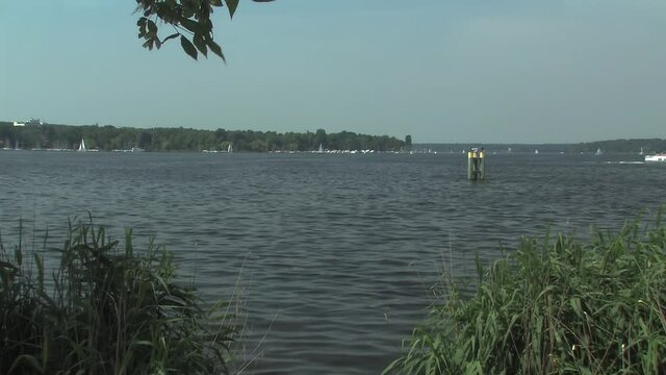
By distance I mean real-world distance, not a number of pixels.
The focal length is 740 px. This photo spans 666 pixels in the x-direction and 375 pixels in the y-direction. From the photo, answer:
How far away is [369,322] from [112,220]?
1534 cm

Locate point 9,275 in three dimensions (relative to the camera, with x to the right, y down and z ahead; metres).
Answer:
(-2.64, 0.72, 6.04)

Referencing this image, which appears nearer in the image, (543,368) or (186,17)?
(186,17)

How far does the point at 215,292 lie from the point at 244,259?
399 centimetres

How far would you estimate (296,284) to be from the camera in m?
13.8

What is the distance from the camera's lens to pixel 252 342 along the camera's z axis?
976cm

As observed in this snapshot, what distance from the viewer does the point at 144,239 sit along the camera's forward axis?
17.9 meters

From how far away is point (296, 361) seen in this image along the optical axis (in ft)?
30.1

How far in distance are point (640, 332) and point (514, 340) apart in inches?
40.1

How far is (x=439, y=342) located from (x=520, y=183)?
53.5m

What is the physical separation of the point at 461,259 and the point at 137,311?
9.94 meters

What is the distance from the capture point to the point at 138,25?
16.5ft

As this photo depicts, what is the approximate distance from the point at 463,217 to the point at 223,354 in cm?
2269

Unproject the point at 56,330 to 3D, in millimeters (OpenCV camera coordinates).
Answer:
(-2158, 1117, 5785)

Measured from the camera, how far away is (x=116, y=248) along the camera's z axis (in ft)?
22.7

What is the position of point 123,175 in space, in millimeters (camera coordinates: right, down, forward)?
(-18434, -1052, 65125)

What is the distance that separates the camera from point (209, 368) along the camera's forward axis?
243 inches

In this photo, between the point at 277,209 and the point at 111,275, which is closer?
the point at 111,275

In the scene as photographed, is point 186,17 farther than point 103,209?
No

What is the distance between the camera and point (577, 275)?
268 inches

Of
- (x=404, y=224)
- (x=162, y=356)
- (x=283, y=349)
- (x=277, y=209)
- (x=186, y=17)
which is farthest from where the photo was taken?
(x=277, y=209)

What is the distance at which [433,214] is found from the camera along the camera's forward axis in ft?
99.1

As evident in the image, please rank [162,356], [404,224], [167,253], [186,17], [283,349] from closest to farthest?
[186,17], [162,356], [167,253], [283,349], [404,224]
